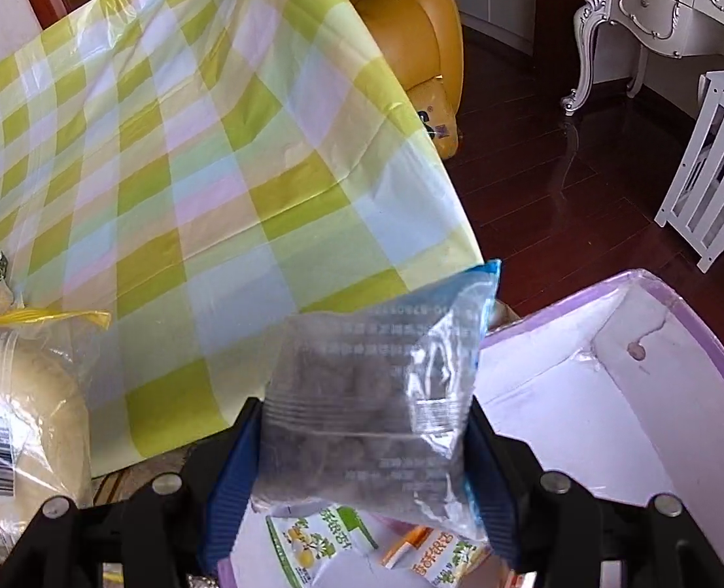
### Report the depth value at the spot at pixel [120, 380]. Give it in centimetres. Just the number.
20.4

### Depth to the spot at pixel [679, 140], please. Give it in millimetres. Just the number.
1138

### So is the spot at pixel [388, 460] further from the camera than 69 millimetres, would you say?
Yes.

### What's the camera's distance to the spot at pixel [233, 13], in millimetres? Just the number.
321

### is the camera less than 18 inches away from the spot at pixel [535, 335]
Yes.

